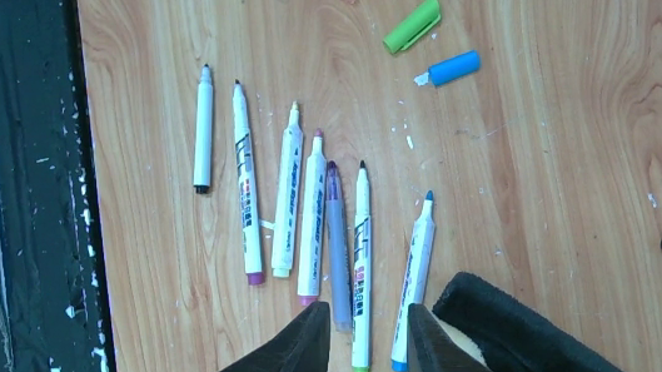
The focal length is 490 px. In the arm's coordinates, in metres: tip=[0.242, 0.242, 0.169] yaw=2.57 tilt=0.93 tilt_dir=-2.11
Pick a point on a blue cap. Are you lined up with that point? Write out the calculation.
Blue cap: at (462, 64)
Where the gripper would land if it went straight down: (390, 300)
Gap right in the image ≈ 0.045 m
Gap up in the image ≈ 0.146 m
Image right, in the arm's axes = (cos(yaw), sin(yaw)) = (cos(2.57), sin(2.57)) = (-0.841, 0.541)
Image up, in the arm's axes = (-sin(yaw), cos(yaw)) = (-0.541, -0.841)
Move = gap right · image right + gap up · image up = 0.045 · (-0.841, 0.541) + 0.146 · (-0.541, -0.841) = (-0.117, -0.098) m
New position = tip + move = (0.242, 0.242) + (-0.117, -0.098) = (0.125, 0.144) m
Distance to move = √((-0.117)² + (-0.098)²) = 0.153 m
Lined up (within 0.02 m)? 0.153 ≥ 0.02, so no
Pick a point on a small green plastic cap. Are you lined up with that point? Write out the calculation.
Small green plastic cap: at (426, 16)
Where the gripper would land if it went straight down: (390, 300)
Gap right in the image ≈ 0.024 m
Gap up in the image ≈ 0.176 m
Image right, in the arm's axes = (cos(yaw), sin(yaw)) = (cos(2.57), sin(2.57)) = (-0.841, 0.541)
Image up, in the arm's axes = (-sin(yaw), cos(yaw)) = (-0.541, -0.841)
Move = gap right · image right + gap up · image up = 0.024 · (-0.841, 0.541) + 0.176 · (-0.541, -0.841) = (-0.115, -0.135) m
New position = tip + move = (0.242, 0.242) + (-0.115, -0.135) = (0.127, 0.107) m
Distance to move = √((-0.115)² + (-0.135)²) = 0.177 m
Lined up (within 0.02 m)? 0.177 ≥ 0.02, so no
